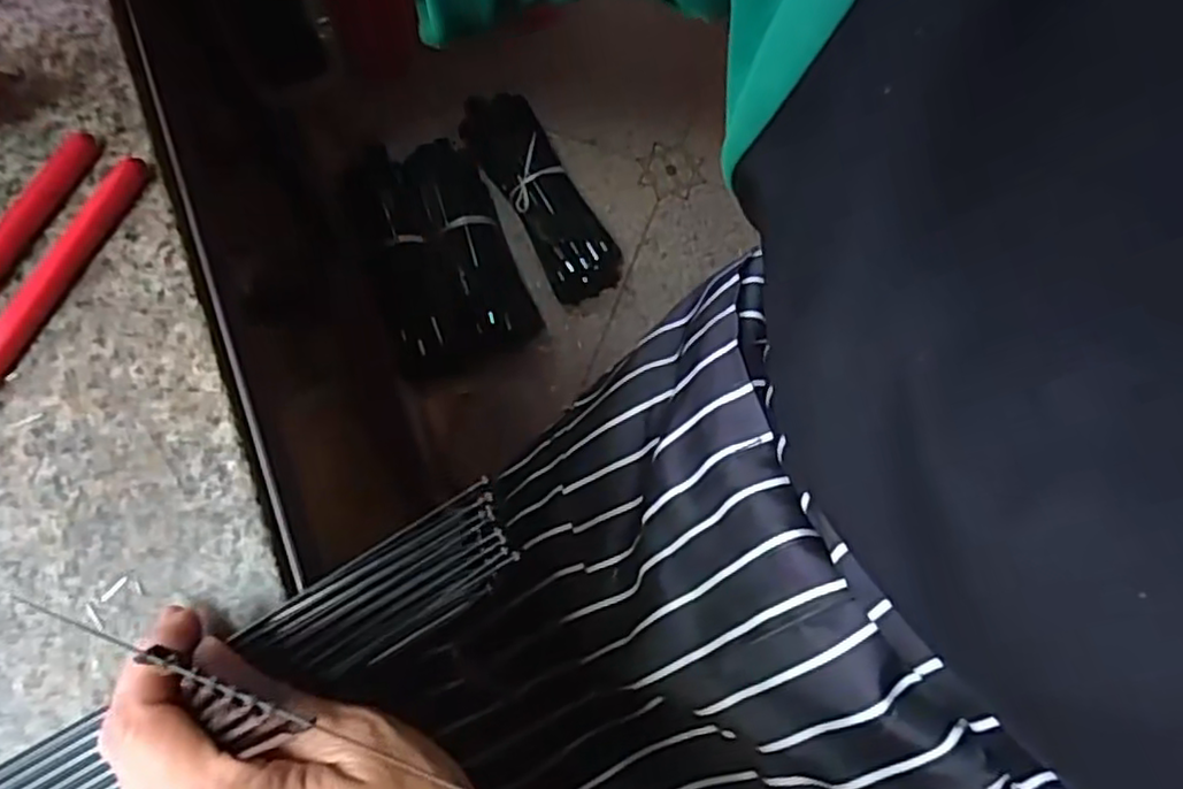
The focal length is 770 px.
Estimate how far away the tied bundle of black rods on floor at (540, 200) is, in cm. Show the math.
Endpoints: (476, 98), (597, 298)
True size ≈ 34.6 cm
Size in the image = √((597 − 476)² + (298 − 98)²) = 234 px
Distance = focal length × true size / size in the image = 770 × 34.6 / 234 = 113.9 cm
